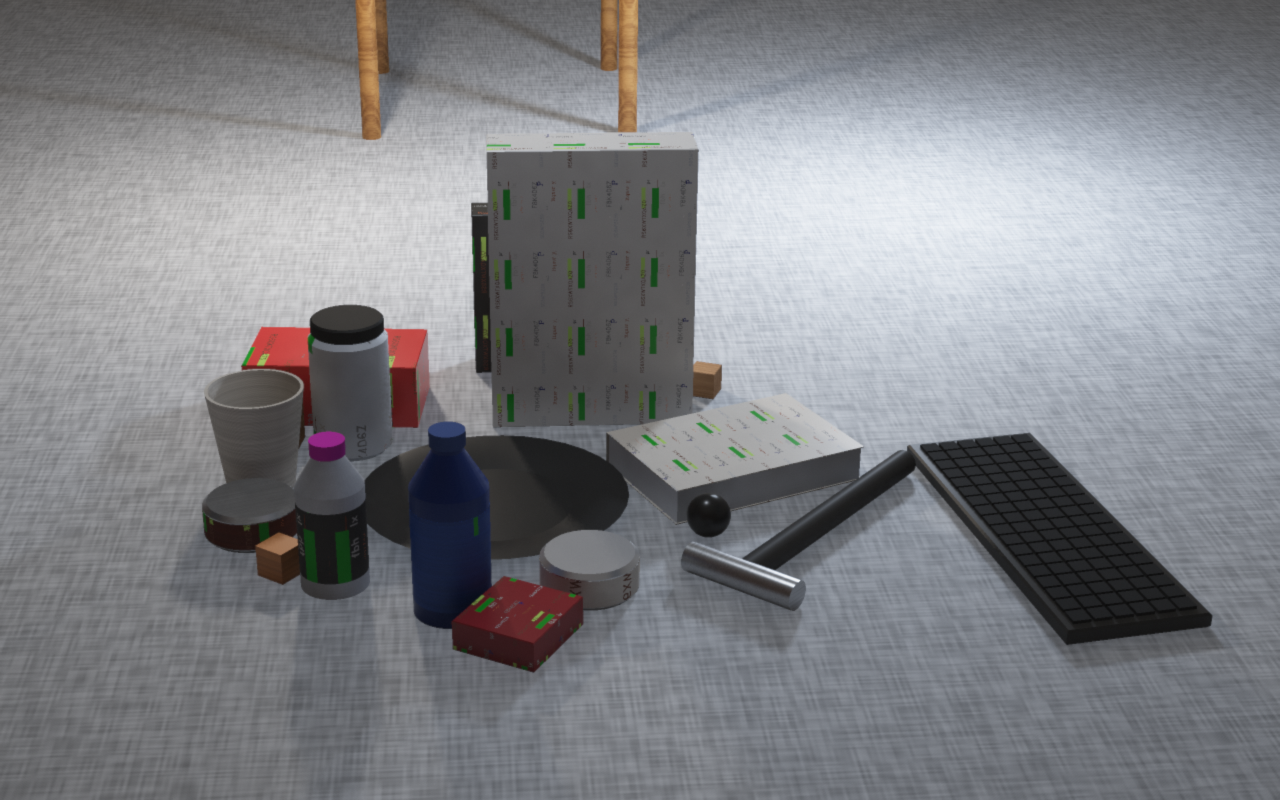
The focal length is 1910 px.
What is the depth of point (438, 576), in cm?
154.3
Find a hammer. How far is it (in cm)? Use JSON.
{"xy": [794, 539], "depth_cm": 166.3}
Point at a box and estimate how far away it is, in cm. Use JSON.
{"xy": [591, 277], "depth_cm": 185.6}
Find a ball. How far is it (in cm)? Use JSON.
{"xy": [708, 515], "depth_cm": 168.7}
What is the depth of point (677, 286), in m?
1.867
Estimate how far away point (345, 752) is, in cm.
140.4
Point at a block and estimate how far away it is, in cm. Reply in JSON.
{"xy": [278, 558], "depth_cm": 161.6}
